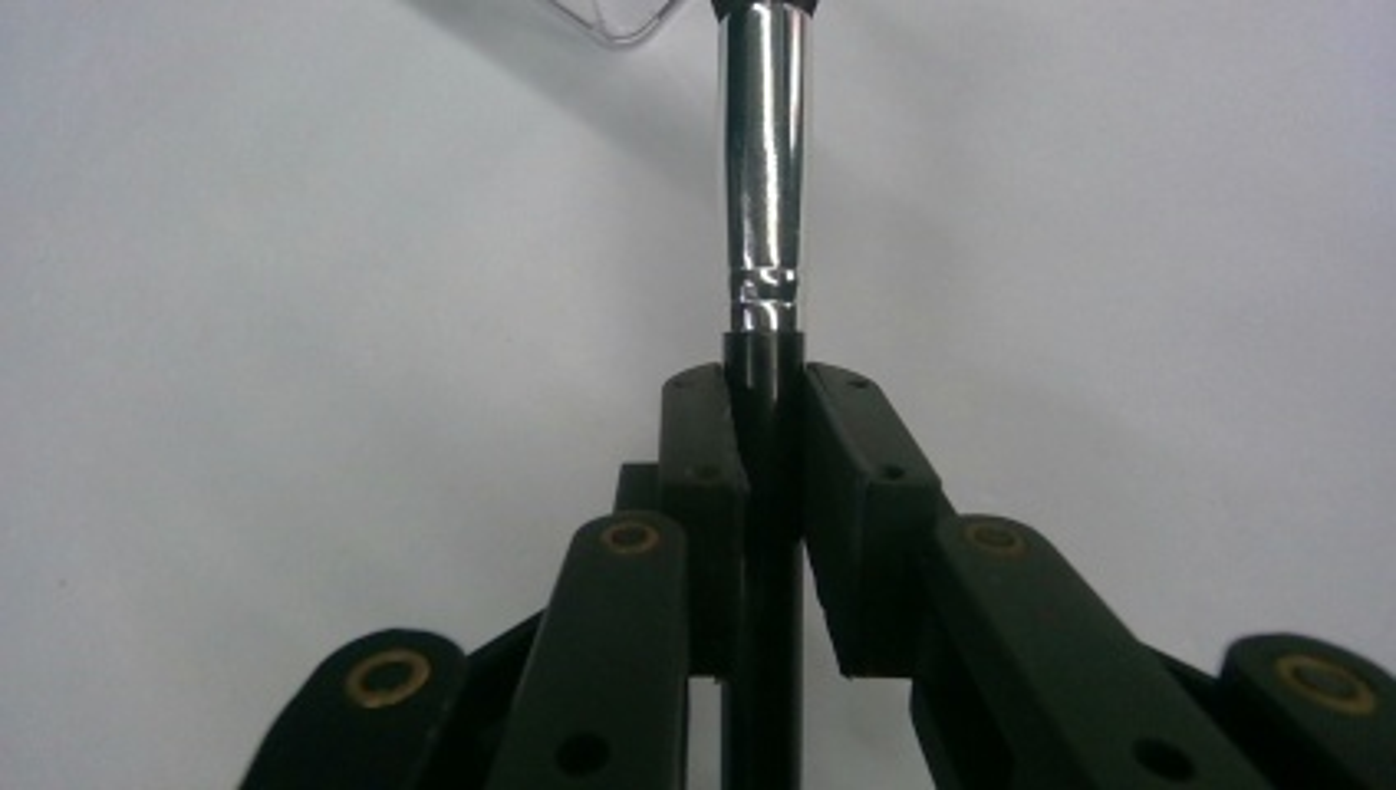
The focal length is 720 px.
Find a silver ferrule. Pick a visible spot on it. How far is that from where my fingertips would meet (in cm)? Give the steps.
Where the fingertips would meet: pixel (752, 449), depth ≈ 11.2 cm
Silver ferrule: pixel (752, 159), depth ≈ 9.8 cm
Ahead = object depth - fingertip depth = 9.8 - 11.2 = -1.4 cm
Right of the fingertips ≈ -0.1 cm
Down from the fingertips ≈ -4.1 cm
Straight-line distance = √(ahead² + right² + down²) = √((-1.4)² + (-0.1)² + (-4.1)²) = 4.3 cm
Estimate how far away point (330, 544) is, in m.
0.153
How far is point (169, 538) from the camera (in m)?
0.158
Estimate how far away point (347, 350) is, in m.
0.163
